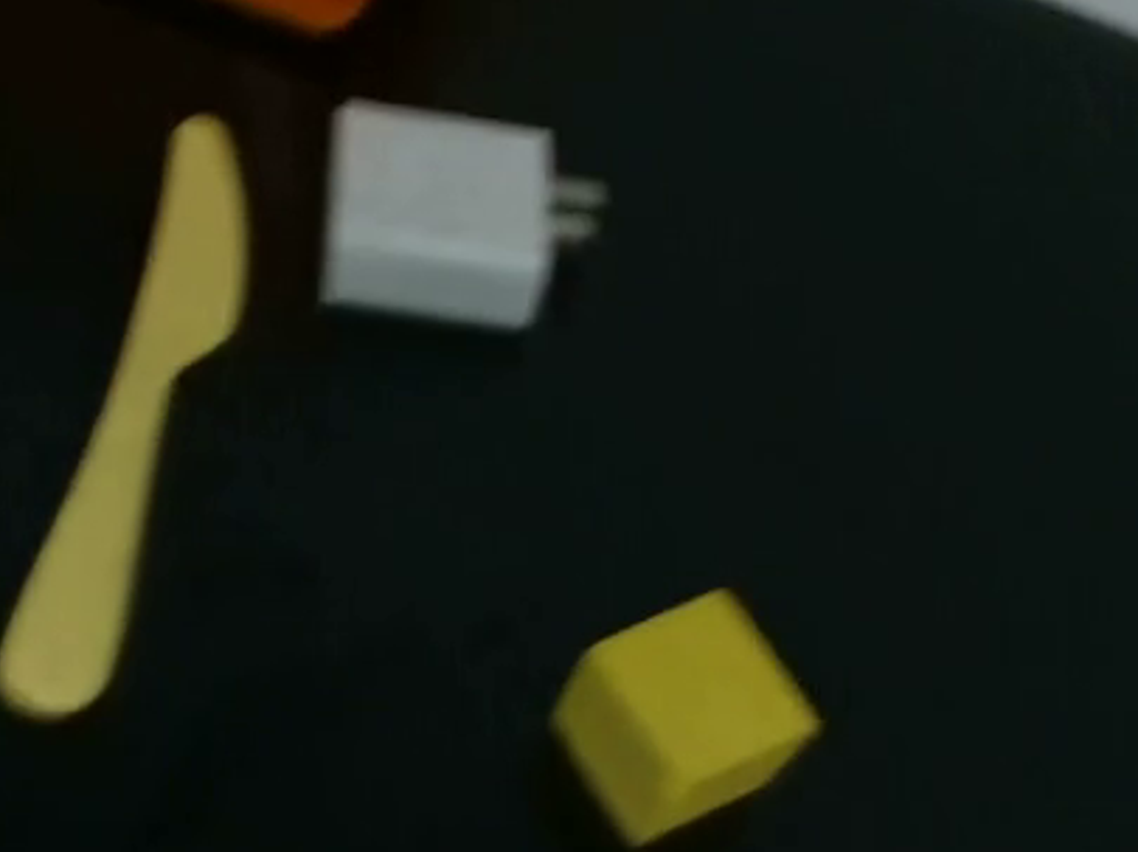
- Not the length, the width: how wide is the yellow cube? A rough figure will do. Write numbers in words.
- Forty-nine millimetres
